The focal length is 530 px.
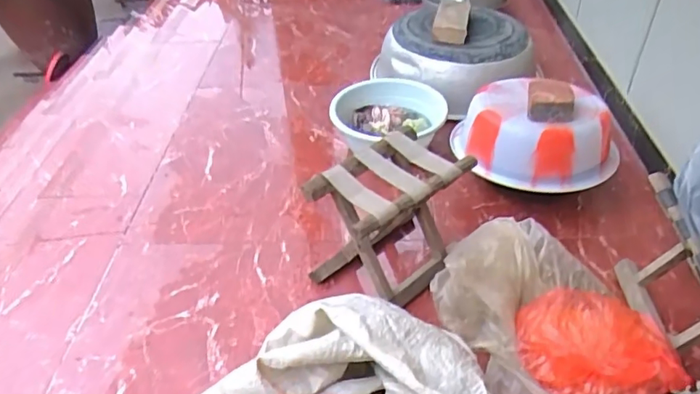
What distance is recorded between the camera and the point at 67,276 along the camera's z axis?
127.0cm

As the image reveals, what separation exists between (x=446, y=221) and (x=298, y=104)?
2.389ft

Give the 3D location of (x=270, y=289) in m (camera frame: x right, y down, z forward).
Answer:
(-0.178, 0.210, 1.219)

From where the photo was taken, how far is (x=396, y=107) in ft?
5.466

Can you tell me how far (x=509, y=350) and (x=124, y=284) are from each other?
2.836ft

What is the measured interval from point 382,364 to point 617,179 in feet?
3.074

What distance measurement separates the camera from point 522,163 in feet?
4.197

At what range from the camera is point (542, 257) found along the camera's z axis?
1.127 meters

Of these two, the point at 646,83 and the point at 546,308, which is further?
the point at 646,83

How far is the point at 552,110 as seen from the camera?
1.272 meters

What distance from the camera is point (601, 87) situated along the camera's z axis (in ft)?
6.290

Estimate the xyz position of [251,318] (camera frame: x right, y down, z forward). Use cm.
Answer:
(-21.1, 26.3, 117.0)

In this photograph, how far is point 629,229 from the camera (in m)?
1.363

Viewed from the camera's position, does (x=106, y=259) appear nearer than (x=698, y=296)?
No

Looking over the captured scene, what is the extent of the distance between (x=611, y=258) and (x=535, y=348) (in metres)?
0.390

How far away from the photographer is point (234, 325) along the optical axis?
1156 millimetres

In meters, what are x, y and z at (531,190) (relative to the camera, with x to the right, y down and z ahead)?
(0.454, -0.017, 1.303)

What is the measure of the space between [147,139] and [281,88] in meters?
0.489

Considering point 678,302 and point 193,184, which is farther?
point 193,184

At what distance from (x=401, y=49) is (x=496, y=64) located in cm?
32.5

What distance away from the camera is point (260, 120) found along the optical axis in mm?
1693

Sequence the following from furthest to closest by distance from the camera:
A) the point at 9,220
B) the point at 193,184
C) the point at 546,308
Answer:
the point at 9,220 → the point at 193,184 → the point at 546,308

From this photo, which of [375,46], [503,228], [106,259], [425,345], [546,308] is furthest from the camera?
[375,46]
